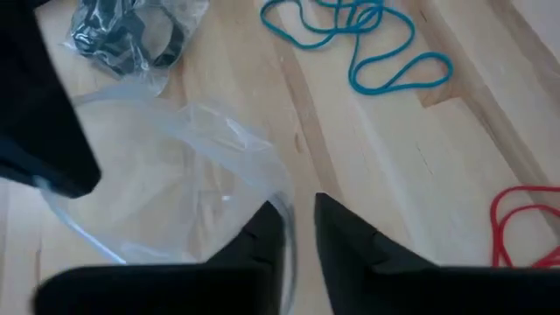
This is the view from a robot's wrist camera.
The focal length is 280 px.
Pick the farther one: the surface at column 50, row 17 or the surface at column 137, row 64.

the surface at column 50, row 17

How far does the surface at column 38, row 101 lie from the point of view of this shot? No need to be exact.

9cm

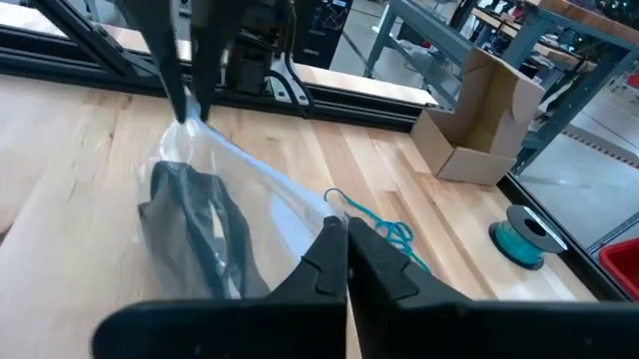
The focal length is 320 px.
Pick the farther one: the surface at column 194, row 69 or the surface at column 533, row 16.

the surface at column 533, row 16

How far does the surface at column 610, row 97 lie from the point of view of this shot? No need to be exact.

427cm

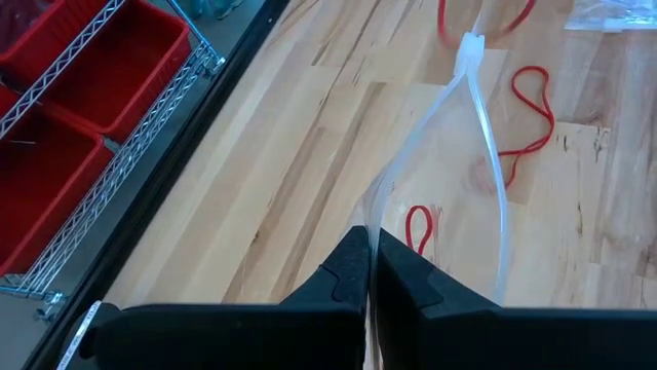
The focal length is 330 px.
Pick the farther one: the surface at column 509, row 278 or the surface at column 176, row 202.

the surface at column 176, row 202

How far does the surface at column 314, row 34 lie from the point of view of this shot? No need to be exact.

44cm

